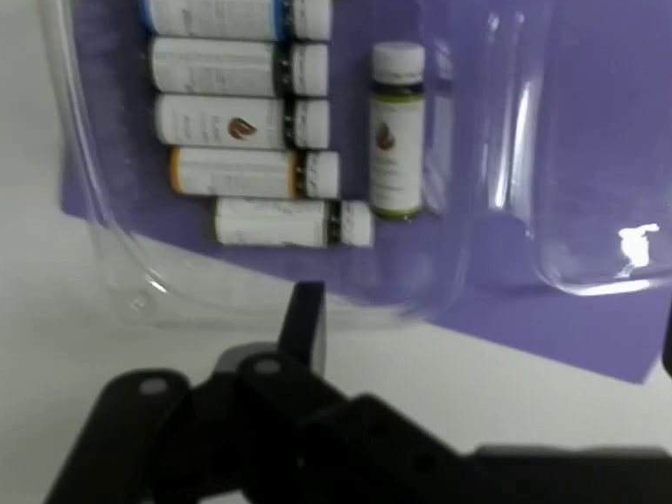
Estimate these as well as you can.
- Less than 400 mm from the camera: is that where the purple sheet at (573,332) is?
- yes
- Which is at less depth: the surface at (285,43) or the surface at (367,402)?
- the surface at (367,402)
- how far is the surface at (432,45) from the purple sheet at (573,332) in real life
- 174 mm
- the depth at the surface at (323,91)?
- 275 mm
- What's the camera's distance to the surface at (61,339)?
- 385 mm
